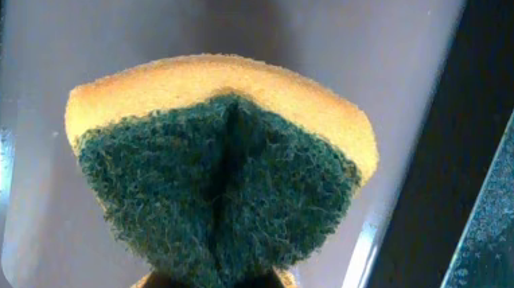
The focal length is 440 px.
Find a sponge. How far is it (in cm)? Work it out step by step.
Location: (228, 152)
Edges: (148, 63), (306, 256)
Size in the image = sqrt((306 - 148)**2 + (256 - 63)**2) = 249 px
True size ~ 4.6 cm
Depth = focal length * true size / size in the image = 440 * 4.6 / 249 = 8.1 cm
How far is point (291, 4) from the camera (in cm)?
16.6
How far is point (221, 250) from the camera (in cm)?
7.7
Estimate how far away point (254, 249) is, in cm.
7.6
